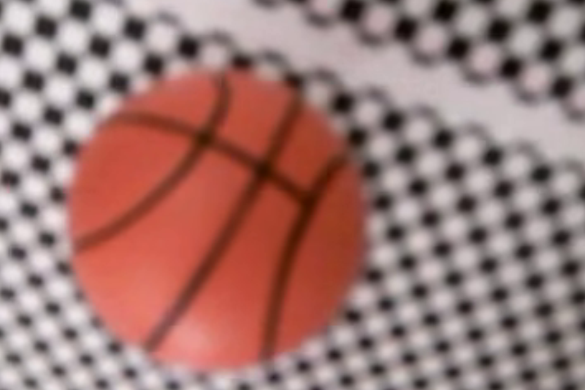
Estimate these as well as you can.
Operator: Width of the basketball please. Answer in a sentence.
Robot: I'd put it at 2.1 inches.
